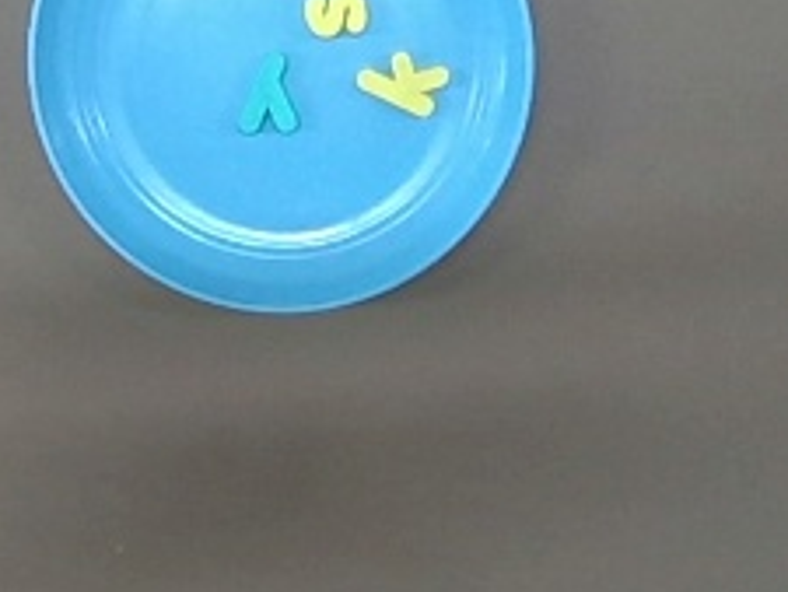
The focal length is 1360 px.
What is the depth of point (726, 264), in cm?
56.2
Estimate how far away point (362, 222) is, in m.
0.55
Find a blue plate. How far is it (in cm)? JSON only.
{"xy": [278, 57], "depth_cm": 54.4}
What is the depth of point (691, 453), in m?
0.57
